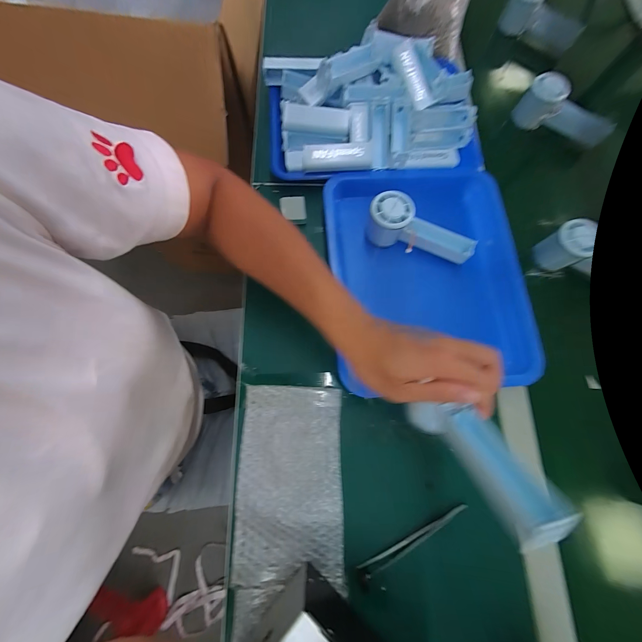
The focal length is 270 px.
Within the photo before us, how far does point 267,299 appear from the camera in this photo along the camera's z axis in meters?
0.377

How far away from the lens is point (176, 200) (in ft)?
0.765

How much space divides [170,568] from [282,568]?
38.05 inches

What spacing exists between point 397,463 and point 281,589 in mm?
194

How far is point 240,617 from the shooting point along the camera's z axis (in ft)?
0.992

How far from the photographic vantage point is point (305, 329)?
0.380 m

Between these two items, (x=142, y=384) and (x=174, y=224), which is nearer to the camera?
(x=174, y=224)

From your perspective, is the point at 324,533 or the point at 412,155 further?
the point at 412,155

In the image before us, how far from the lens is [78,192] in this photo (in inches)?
6.96

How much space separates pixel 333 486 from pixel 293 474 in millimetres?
51

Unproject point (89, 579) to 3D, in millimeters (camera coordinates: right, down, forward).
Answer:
(-204, 228, 238)

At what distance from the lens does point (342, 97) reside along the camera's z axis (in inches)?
17.00

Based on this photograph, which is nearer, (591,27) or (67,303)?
(67,303)

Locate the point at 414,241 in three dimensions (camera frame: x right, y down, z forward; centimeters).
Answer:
(13.8, -11.6, 39.7)

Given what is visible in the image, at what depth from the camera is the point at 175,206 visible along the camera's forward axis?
0.234m

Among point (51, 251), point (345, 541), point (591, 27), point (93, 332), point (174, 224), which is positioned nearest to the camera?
point (51, 251)

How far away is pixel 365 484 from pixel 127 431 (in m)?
0.282

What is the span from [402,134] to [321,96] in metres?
0.144

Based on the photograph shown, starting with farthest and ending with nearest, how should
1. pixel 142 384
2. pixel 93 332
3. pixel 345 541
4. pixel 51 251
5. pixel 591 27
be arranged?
pixel 591 27, pixel 345 541, pixel 142 384, pixel 93 332, pixel 51 251

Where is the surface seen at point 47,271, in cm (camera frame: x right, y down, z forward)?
(-17.4, -3.1, 17.3)

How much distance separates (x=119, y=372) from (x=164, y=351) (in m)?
0.062

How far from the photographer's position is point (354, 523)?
328 millimetres

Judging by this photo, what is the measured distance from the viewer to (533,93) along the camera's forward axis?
468 millimetres
